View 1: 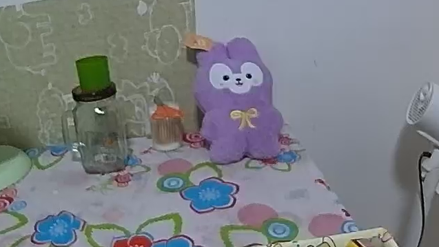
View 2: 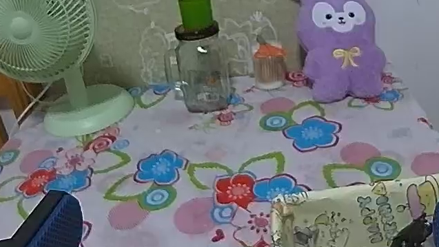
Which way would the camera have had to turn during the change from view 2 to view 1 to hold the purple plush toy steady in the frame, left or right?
left
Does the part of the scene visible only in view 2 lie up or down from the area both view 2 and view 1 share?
down
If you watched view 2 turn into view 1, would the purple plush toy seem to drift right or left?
left
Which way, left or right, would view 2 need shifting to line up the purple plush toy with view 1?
left
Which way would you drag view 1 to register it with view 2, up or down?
up
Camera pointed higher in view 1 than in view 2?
yes
